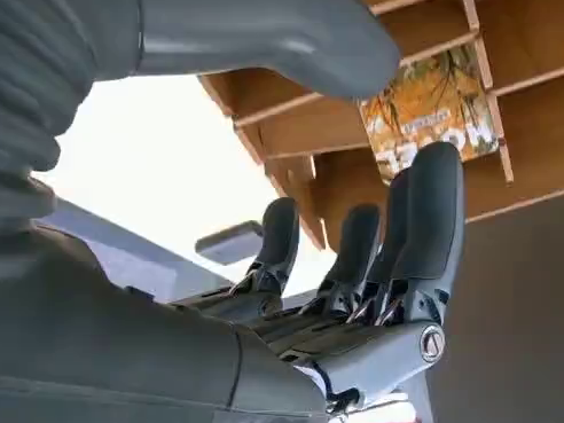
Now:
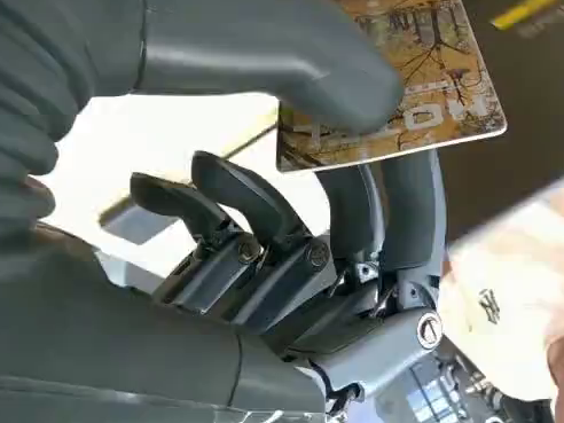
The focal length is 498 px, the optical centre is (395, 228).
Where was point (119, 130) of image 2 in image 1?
[232, 191]
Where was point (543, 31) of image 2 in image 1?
out of view
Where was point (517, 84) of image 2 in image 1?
out of view
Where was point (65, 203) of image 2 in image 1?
[174, 235]
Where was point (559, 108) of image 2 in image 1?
out of view
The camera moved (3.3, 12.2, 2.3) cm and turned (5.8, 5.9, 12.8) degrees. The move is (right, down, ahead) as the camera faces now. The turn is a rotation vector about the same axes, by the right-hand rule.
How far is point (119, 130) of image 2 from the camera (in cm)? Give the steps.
In image 1: (232, 191)
Lens distortion: small
With the camera's turn undone = (232, 191) rotated by (-5.8, -5.9, -12.8) degrees = (174, 285)
Disparity in y = 285 - 130 = 155 px
Pixels from centre = 285 - 228 = 57 px
Depth = (focal length × move down - pixels from centre × move ahead) / disparity = (498 × 12.2 - 57 × 2.3) / 155 = (6075.6 - 131.1) / 155 = 5944.5 / 155 = 38.4 cm
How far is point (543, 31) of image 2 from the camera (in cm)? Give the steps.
In image 1: out of view, so can't triangulate
Estimated depth ≈ 31.0 cm
